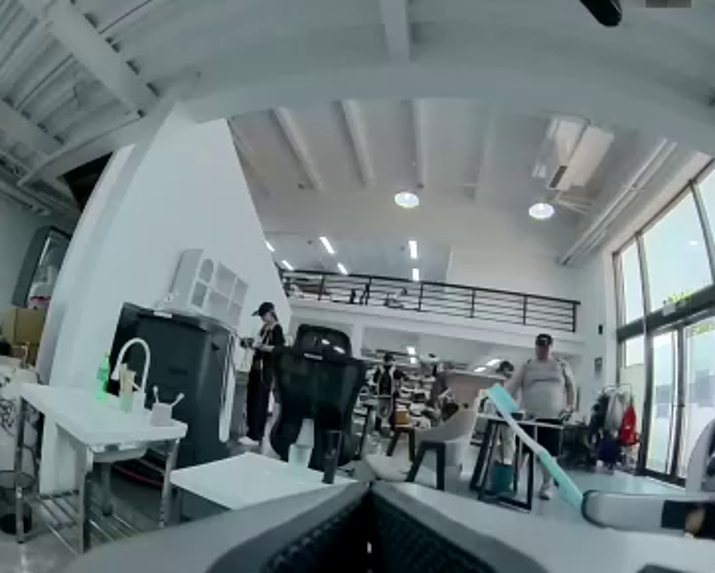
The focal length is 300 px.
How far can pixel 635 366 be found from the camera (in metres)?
3.867

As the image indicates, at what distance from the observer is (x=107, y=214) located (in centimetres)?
146.5

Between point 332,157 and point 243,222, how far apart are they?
381.9 centimetres

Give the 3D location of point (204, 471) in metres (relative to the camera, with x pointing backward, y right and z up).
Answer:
(-0.717, -0.461, -0.528)

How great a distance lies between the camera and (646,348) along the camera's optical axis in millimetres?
3609

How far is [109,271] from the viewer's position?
1438mm

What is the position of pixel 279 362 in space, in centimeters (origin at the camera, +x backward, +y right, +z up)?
(-151.2, -41.7, -39.5)

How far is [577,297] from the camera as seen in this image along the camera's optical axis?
5.819 m

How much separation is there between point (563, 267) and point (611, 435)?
3.832 m

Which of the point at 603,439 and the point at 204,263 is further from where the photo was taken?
the point at 603,439

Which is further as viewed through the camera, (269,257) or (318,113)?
(318,113)

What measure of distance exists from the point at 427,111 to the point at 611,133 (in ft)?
10.440

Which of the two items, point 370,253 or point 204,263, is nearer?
point 204,263

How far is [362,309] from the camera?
6.559 m

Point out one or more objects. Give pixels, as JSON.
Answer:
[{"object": "toothbrush", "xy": [532, 443]}]

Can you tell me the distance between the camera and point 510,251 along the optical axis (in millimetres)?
6428

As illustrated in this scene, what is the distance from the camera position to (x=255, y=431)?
9.976ft

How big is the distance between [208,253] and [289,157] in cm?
468.4
